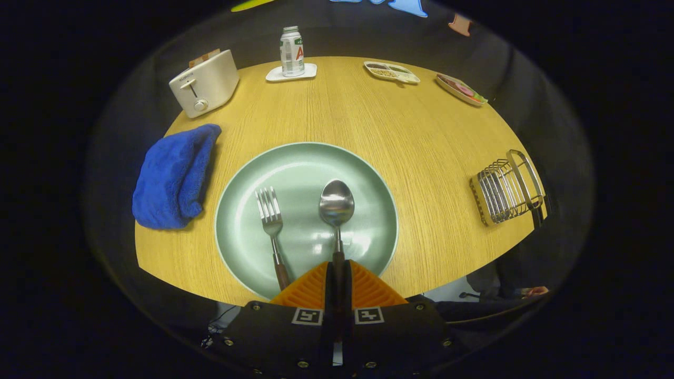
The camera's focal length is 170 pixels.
Tell me which of the spot at pixel (326, 307) and the counter at (421, 137) sits nearer to the lens.
[a] the spot at pixel (326, 307)
[b] the counter at (421, 137)
[a] the spot at pixel (326, 307)

Compare the depth of the spot at pixel (390, 223) and the green plate at (300, 163). Which is farther?
[a] the green plate at (300, 163)
[b] the spot at pixel (390, 223)
[a] the green plate at (300, 163)

Verify: the spoon at (336, 210) has smaller depth from the camera than the white coaster at (310, 71).
[a] Yes
[b] No
[a] Yes

For the spot at pixel (467, 104) and the spot at pixel (273, 169), which is farther from the camera?
[a] the spot at pixel (273, 169)
[b] the spot at pixel (467, 104)
[b] the spot at pixel (467, 104)

distance from camera to the spot at pixel (290, 304)?
[a] 38 millimetres
[b] 19 millimetres
[c] 9 millimetres
[d] 77 millimetres
[d] 77 millimetres

Tell me how far into the scene the spot at pixel (406, 261) sits, measured from the camera.
[a] 174 millimetres
[b] 69 millimetres
[c] 110 millimetres
[a] 174 millimetres

Report the depth value at the spot at pixel (403, 162).
[a] 232 millimetres
[b] 152 millimetres
[c] 100 millimetres
[a] 232 millimetres

